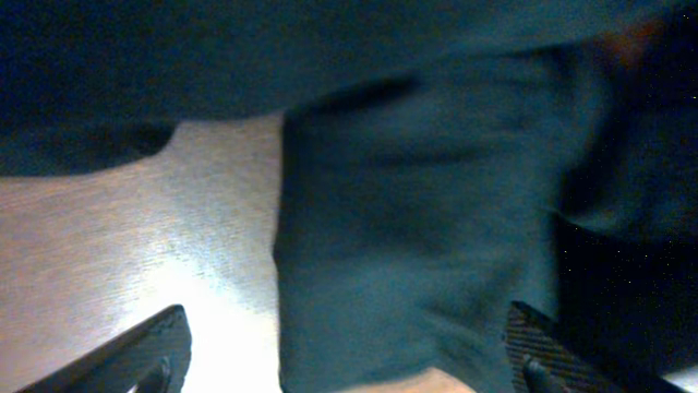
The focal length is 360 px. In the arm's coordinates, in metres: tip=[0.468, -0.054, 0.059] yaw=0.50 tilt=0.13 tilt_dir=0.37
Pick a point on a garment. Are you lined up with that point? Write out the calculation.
Garment: pixel (447, 97)
Going straight down, the gripper lands at: (330, 214)
Offset right in the picture ≈ 0.047 m
Offset up in the picture ≈ 0.046 m
Picture right, in the arm's axes = (cos(yaw), sin(yaw)) = (cos(0.50), sin(0.50)) = (0.878, 0.479)
Picture up, in the arm's axes = (-sin(yaw), cos(yaw)) = (-0.479, 0.878)
Move = offset right × picture right + offset up × picture up = 0.047 × (0.878, 0.479) + 0.046 × (-0.479, 0.878) = (0.019, 0.063) m
Goal = tip + move = (0.468, -0.054) + (0.019, 0.063) = (0.487, 0.009) m
Distance to move = √(0.019² + 0.063²) = 0.066 m
Lined up (within 0.02 m)? 0.066 ≥ 0.02, so no
